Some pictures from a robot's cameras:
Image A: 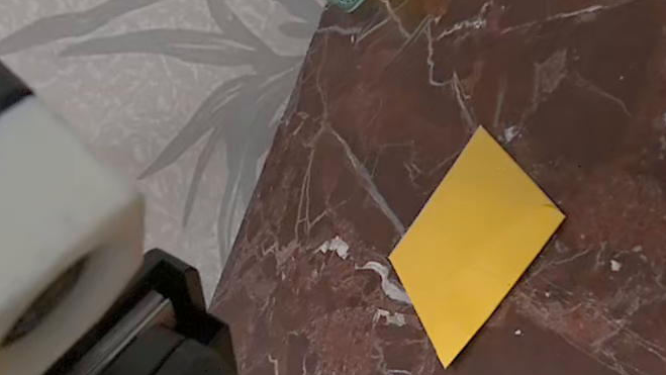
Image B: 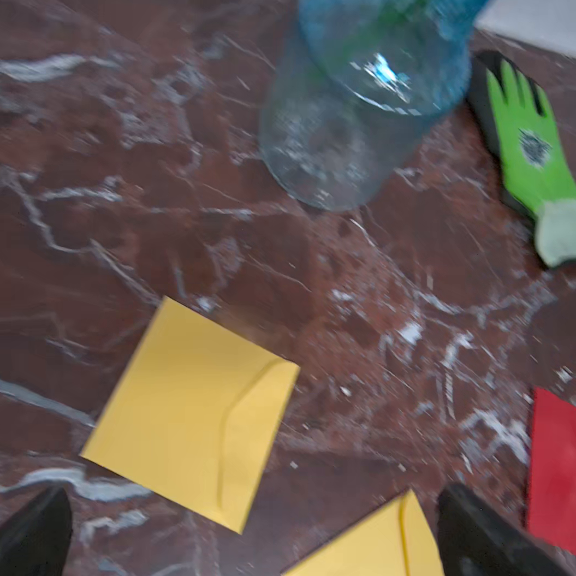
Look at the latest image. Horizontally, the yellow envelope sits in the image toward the left.
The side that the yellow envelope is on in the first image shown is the right.
